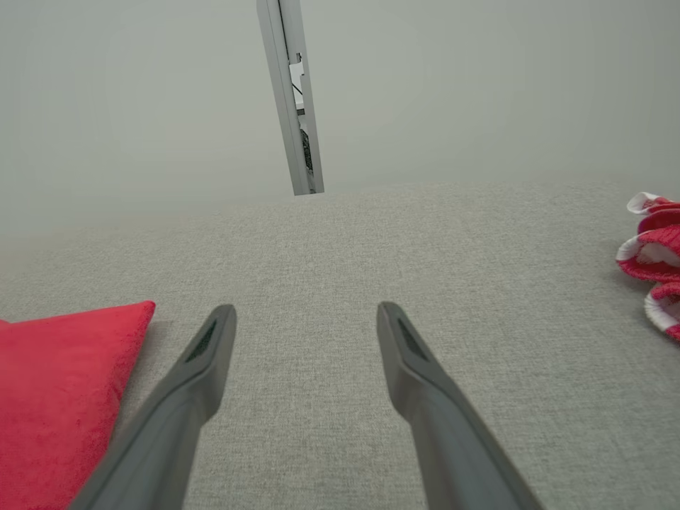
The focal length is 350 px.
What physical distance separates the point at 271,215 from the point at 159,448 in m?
0.34

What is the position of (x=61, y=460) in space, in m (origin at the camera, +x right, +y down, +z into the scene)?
(-0.131, 0.097, 0.142)

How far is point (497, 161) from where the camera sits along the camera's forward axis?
2.299ft

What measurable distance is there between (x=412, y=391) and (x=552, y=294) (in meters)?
0.19

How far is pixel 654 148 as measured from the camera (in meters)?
0.68

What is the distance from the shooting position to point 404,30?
1.973 ft

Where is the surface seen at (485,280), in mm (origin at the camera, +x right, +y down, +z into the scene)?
(99, 18, 251)

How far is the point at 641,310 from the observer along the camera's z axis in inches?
8.68

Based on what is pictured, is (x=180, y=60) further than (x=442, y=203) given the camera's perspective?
Yes

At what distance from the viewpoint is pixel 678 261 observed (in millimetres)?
217

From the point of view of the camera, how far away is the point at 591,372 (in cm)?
18.6

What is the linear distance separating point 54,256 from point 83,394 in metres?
0.30

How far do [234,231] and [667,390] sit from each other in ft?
1.11

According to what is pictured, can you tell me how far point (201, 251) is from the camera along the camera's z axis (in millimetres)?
327

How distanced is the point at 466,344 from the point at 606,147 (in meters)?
0.67

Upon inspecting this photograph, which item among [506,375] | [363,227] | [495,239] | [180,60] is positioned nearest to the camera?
[506,375]

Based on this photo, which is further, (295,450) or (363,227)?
(363,227)

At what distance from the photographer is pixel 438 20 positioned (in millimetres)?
593

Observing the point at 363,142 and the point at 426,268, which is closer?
the point at 426,268

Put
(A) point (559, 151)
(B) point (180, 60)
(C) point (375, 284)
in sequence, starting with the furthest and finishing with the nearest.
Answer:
(A) point (559, 151) → (B) point (180, 60) → (C) point (375, 284)

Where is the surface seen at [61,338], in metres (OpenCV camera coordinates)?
(-0.173, 0.052, 0.194)

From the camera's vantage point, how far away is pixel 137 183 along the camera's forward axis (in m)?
0.71

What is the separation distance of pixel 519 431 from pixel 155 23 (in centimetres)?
74.8
